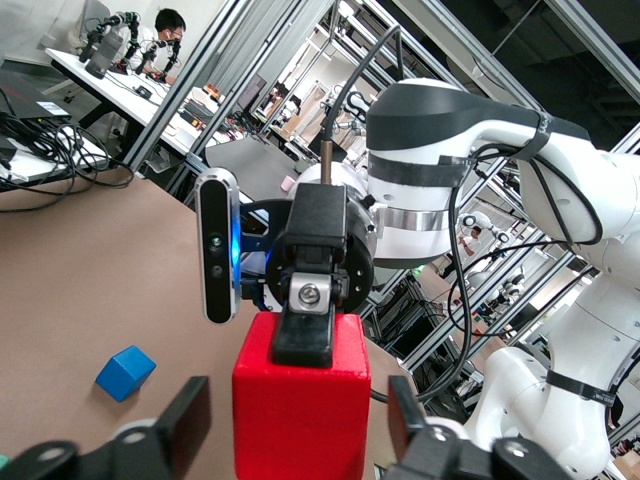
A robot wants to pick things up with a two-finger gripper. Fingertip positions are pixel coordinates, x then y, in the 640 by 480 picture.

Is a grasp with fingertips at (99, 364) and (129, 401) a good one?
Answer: Yes

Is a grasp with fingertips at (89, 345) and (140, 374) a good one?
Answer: No

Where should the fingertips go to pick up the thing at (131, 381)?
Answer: [[97, 361], [150, 388]]

